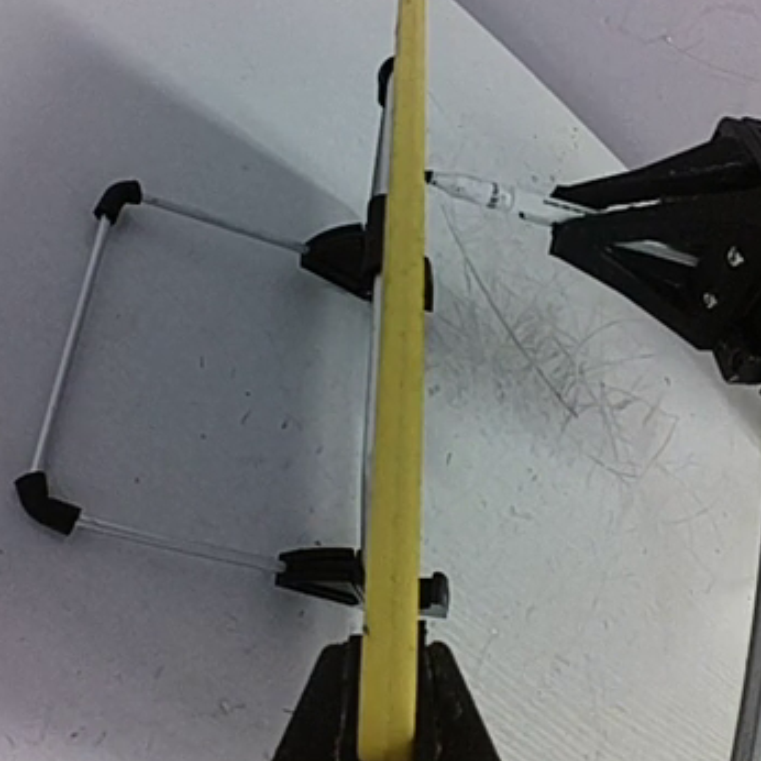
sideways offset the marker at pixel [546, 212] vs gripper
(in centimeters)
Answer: Close to 5.1 cm right.
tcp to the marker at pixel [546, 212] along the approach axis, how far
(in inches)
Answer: It's 6.9 in.
